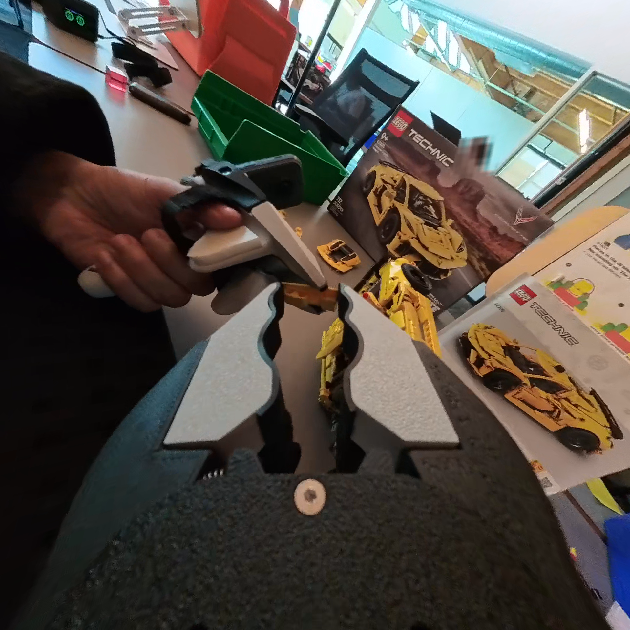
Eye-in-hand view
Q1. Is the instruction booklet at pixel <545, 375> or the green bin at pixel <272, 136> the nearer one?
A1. The instruction booklet.

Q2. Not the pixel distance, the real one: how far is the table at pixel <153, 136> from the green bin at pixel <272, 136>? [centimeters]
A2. Approximately 20.0 centimeters.

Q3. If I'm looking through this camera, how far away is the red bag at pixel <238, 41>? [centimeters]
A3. Approximately 79.5 centimeters.

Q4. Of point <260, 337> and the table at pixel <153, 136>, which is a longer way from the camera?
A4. The table at pixel <153, 136>.

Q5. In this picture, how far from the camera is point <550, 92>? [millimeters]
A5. Approximately 3243 millimeters.

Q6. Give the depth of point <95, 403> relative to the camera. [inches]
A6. Approximately 6.2 inches.

